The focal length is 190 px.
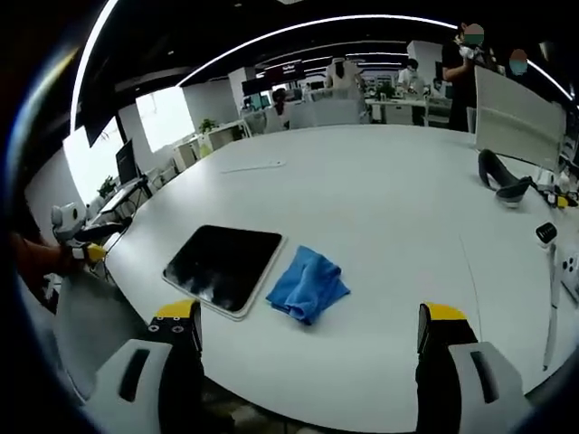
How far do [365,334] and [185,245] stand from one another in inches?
14.90

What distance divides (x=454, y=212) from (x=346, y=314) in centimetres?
29.4

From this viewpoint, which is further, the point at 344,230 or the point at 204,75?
the point at 204,75

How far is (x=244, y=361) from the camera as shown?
171mm

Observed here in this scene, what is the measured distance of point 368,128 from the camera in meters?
0.863

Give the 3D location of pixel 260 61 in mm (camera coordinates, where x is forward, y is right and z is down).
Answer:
(4038, -1123, -4667)

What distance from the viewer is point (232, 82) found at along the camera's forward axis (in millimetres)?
4323

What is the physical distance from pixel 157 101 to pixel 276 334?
5660 mm

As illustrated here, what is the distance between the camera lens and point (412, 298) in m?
0.192

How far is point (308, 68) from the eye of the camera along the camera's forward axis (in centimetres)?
455.3

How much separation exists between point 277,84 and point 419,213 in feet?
10.451

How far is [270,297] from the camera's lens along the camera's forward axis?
230mm

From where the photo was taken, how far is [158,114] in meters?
3.304

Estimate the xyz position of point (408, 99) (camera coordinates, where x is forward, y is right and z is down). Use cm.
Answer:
(220.8, 175.3, -191.9)

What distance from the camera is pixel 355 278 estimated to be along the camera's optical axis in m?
0.239

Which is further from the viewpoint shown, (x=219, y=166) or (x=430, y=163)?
(x=219, y=166)

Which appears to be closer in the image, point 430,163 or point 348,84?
point 430,163

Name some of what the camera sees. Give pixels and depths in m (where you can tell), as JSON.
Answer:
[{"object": "table", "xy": [380, 208], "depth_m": 0.341}, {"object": "mirror", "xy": [223, 267]}, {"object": "cloth", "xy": [308, 284], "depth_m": 0.212}]
